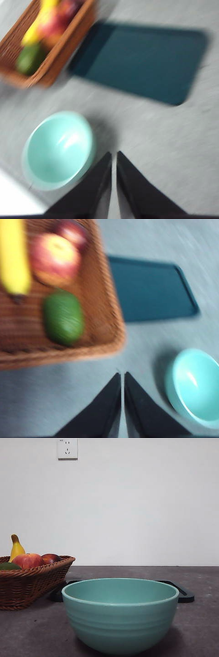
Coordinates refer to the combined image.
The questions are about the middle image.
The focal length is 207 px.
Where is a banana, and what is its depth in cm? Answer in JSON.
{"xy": [11, 257], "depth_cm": 28.7}
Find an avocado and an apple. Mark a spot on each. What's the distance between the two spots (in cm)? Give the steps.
Avocado: pixel (63, 317), depth ≈ 27.3 cm
Apple: pixel (56, 257), depth ≈ 29.6 cm
Difference across the image ≈ 8.8 cm
Depth difference = 29.6 - 27.3 = 2.3 cm
Straight-line distance = √(difference across the image² + depth difference²) = √(8.8² + 2.3²) = 9.1 cm
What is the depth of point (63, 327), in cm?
27.1
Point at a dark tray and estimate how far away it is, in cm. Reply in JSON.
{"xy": [151, 287], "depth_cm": 47.5}
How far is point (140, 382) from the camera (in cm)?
35.2
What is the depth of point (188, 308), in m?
0.500
